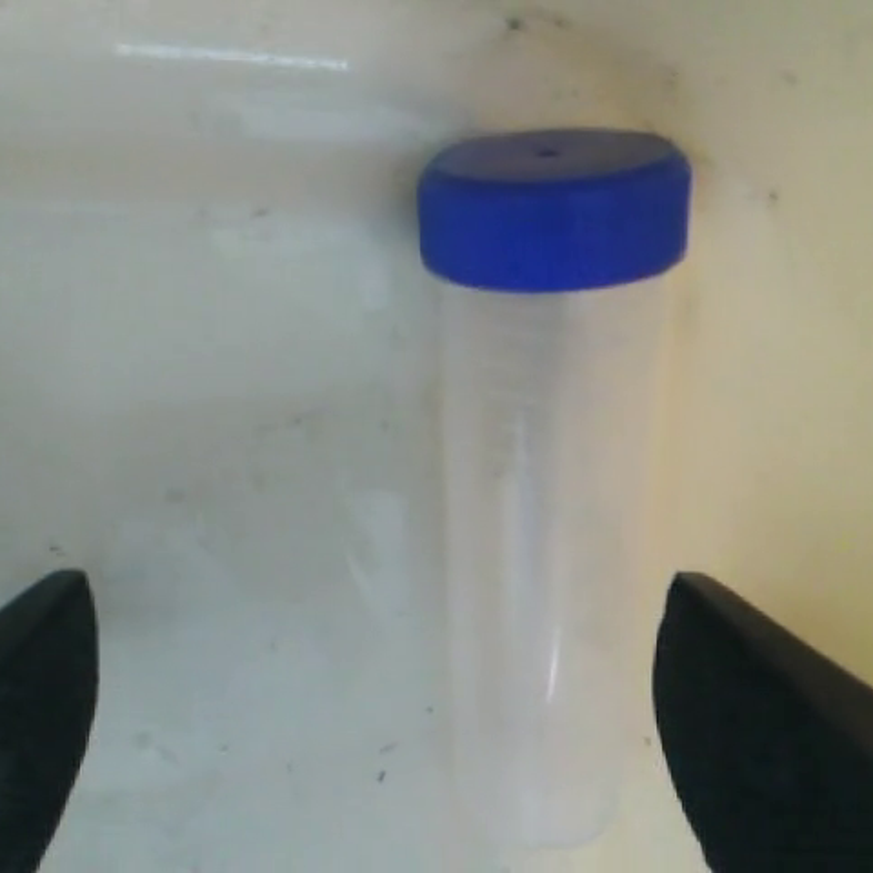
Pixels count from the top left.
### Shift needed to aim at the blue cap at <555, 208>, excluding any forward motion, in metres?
right: 0.019 m, up: 0.057 m

